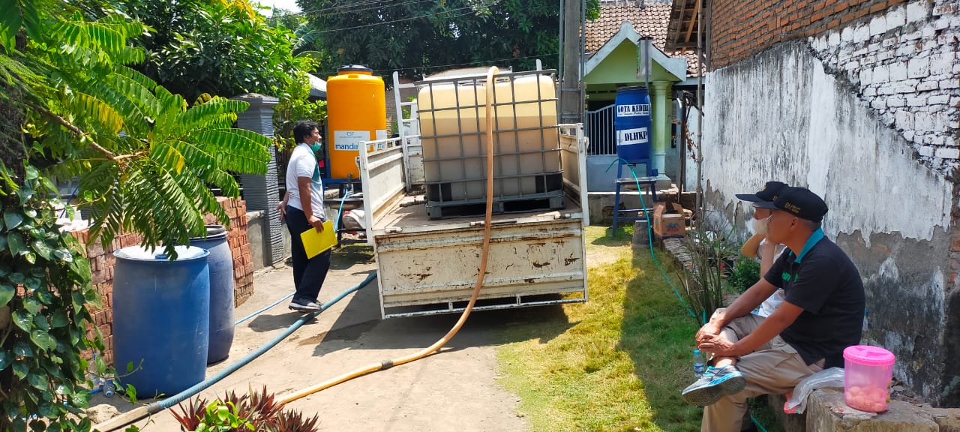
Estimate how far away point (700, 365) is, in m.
4.023
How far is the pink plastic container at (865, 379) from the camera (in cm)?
269.9
